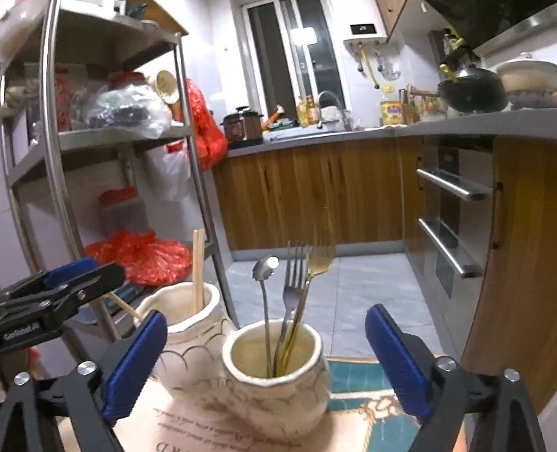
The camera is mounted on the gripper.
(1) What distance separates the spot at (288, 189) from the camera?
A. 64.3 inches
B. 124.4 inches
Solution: A.
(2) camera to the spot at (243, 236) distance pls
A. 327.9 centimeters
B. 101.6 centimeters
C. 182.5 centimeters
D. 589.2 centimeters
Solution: C.
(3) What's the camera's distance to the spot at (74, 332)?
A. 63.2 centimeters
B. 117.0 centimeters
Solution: A.
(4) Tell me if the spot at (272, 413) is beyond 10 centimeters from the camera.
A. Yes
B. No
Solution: A.
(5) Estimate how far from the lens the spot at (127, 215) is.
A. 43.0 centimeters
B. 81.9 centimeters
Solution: B.
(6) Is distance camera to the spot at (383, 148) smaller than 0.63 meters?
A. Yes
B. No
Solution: B.
